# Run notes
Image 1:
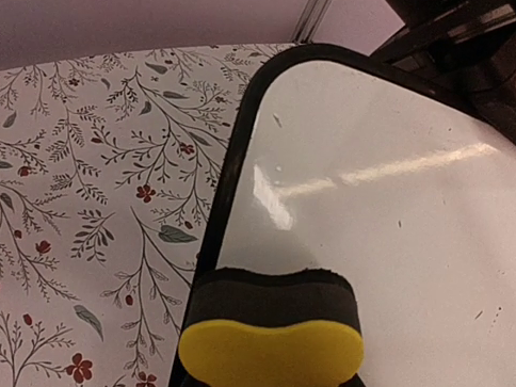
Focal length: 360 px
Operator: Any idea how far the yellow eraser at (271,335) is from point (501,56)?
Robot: 3.8 inches
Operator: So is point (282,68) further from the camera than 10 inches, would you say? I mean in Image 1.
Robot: no
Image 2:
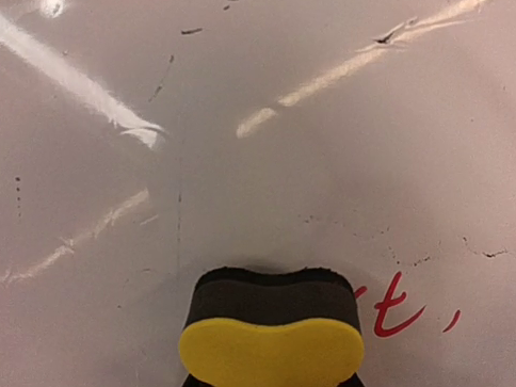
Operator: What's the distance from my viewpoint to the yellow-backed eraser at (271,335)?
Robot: 2.7 inches
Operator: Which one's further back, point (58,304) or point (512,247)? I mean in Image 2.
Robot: point (512,247)
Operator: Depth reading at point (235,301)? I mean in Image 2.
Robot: 3.0 inches
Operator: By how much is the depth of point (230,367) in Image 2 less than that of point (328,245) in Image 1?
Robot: 1.4 inches
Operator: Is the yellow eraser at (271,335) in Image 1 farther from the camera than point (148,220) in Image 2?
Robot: no
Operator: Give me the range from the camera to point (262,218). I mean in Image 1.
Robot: 4.1 inches
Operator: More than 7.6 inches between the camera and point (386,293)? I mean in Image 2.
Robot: no
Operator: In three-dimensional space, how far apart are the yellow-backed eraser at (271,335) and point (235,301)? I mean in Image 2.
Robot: 0.5 inches
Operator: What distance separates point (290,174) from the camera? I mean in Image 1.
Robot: 4.1 inches
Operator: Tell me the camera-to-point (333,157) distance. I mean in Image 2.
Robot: 3.8 inches
